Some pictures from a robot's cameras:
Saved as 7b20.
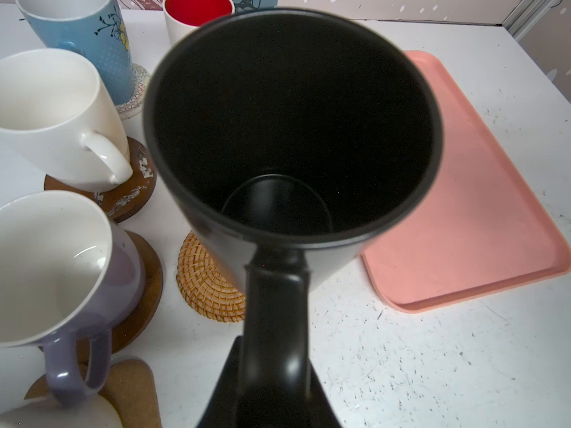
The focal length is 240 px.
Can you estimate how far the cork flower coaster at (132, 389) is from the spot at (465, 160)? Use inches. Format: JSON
{"estimate_in": 18.7}
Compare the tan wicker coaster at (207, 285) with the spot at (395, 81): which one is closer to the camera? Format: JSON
{"estimate": "spot at (395, 81)"}
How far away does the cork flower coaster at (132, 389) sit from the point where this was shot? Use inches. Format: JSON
{"estimate_in": 7.4}
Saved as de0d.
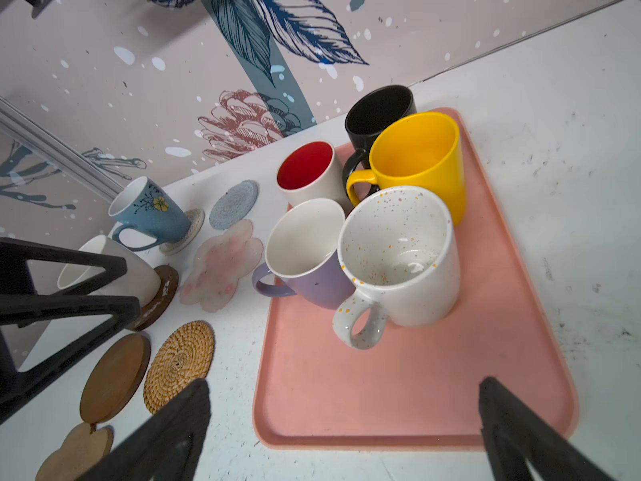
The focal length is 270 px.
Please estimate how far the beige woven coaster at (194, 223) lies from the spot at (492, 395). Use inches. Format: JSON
{"estimate_in": 22.4}
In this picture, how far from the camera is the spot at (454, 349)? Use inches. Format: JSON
{"estimate_in": 8.8}
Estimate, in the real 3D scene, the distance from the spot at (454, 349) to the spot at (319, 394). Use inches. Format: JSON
{"estimate_in": 5.2}
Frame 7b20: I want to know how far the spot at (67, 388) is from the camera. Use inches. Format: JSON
{"estimate_in": 4.9}
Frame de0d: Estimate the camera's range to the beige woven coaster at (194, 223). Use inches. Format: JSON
{"estimate_in": 21.9}
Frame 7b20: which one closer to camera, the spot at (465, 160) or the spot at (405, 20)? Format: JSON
{"estimate": "spot at (465, 160)"}
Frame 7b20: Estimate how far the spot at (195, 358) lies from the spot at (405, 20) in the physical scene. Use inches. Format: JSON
{"estimate_in": 28.0}
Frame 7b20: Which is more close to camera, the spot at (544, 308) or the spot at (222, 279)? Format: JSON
{"estimate": "spot at (222, 279)"}
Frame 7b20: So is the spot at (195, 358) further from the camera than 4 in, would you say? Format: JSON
{"estimate": true}
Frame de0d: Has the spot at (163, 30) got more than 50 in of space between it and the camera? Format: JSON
{"estimate": false}
